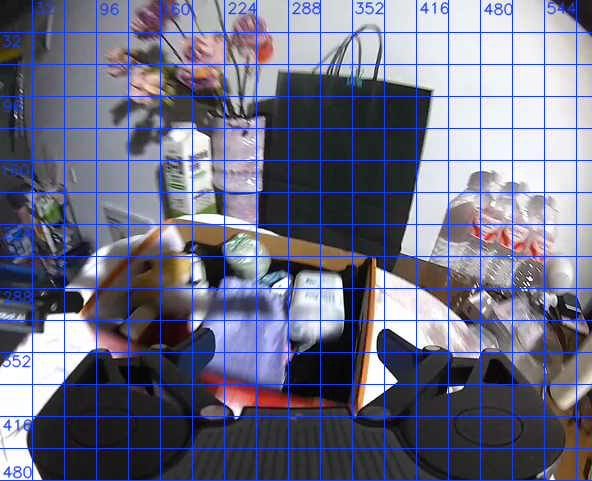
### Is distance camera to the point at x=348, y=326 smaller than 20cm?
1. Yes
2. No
2.

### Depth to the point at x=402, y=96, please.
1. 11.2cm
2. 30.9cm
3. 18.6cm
2.

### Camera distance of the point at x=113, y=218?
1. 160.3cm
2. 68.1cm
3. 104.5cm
3.

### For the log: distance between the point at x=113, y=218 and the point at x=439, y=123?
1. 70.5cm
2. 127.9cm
2.

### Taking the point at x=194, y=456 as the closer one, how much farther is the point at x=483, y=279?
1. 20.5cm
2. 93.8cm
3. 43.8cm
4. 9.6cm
3.

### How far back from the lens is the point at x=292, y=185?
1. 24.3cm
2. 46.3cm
2.

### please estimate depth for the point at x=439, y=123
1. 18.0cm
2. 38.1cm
2.

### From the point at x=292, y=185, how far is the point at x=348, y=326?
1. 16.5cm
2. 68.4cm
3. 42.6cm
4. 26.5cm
4.

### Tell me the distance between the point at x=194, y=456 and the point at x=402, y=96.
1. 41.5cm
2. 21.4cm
1.

